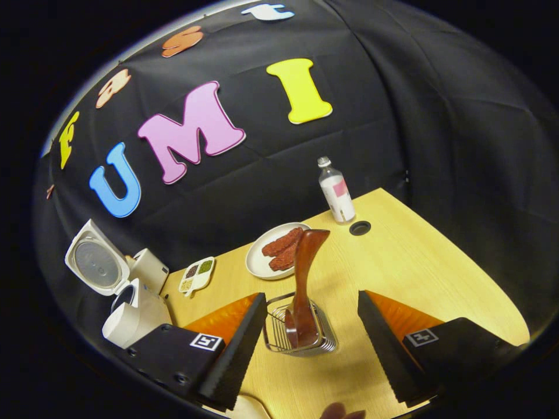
Q: Does the wooden spoon at pixel x=303, y=279 or the table at pixel x=420, y=273 sit farther from the camera?
A: The more distant is the table.
Q: Does the spot at x=252, y=167 or the spot at x=225, y=302 sit farther from the camera?
A: The more distant is the spot at x=252, y=167.
Q: Does the spot at x=323, y=283 or the spot at x=414, y=208 sit farther from the camera?
A: The more distant is the spot at x=414, y=208.
Q: Estimate the distance that separates the table at pixel x=420, y=273 and the wooden spoon at pixel x=303, y=279. Measure in inches.
A: Looks like 8.9 inches.
